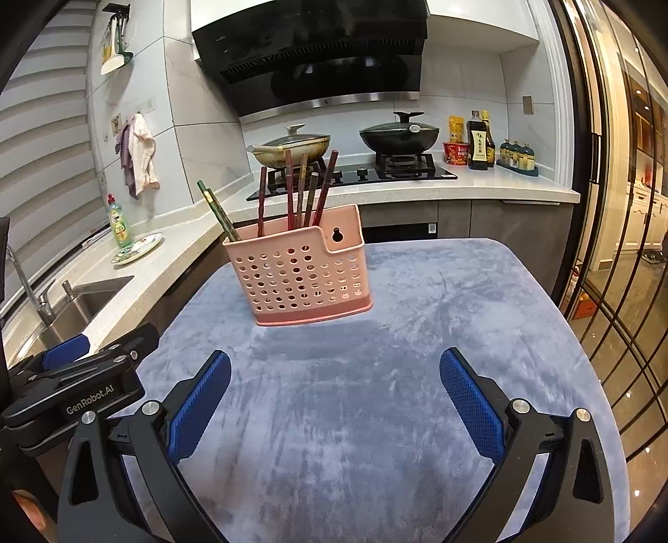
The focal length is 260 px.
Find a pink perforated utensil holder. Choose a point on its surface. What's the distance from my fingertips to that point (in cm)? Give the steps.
Where the fingertips would meet: at (337, 352), depth ≈ 12.9 cm
Pink perforated utensil holder: at (300, 276), depth ≈ 34.3 cm
Ahead = object depth - fingertip depth = 34.3 - 12.9 = 21.4 cm
Right of the fingertips ≈ -4.8 cm
Down from the fingertips ≈ -4.3 cm
Total distance = √(ahead² + right² + down²) = √(21.4² + (-4.8)² + (-4.3)²) = 22.3 cm
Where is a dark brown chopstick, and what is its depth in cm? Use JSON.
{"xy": [316, 221], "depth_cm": 32.9}
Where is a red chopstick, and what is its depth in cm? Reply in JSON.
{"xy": [263, 172], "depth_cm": 33.8}
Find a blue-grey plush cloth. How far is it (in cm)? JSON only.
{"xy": [335, 434], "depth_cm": 22.7}
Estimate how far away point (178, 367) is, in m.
0.332
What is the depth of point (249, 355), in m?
0.340
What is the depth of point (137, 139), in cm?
60.2
